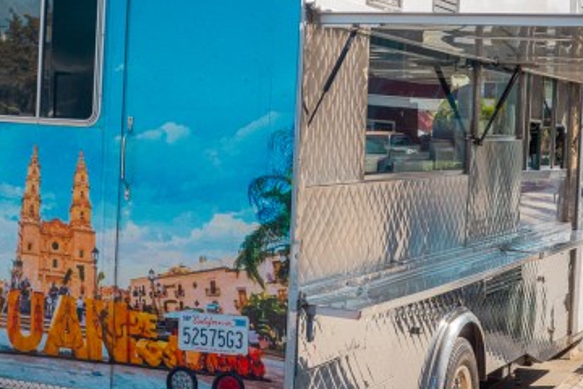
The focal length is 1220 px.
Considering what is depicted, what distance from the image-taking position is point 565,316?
381 inches

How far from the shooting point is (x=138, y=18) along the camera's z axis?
17.7 feet

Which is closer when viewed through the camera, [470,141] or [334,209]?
[334,209]

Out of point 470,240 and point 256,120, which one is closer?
point 256,120

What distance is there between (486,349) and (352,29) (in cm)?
257

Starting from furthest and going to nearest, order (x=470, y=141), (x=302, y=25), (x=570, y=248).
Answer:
1. (x=570, y=248)
2. (x=470, y=141)
3. (x=302, y=25)

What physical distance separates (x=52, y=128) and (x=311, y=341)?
59.2 inches

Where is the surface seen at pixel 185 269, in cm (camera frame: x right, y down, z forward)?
(-46, 33, 530)

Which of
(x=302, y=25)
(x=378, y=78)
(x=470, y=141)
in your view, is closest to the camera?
(x=302, y=25)

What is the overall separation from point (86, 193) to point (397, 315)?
1.72m

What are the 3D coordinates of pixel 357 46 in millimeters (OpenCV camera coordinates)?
(311, -702, 5741)

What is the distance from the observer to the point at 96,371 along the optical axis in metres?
5.43

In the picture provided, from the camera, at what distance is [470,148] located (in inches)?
301

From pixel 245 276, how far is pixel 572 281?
5.21 meters

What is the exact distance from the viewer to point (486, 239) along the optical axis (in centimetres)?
800

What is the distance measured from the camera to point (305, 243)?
17.3 ft

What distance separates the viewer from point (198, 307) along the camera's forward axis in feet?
17.3

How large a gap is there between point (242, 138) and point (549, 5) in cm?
472

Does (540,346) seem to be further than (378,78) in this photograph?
Yes

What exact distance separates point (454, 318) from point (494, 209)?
163 centimetres

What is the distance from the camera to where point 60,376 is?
550cm

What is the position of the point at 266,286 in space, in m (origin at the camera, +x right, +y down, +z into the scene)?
(-0.11, 0.39, 5.16)

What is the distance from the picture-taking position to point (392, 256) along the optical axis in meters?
6.37
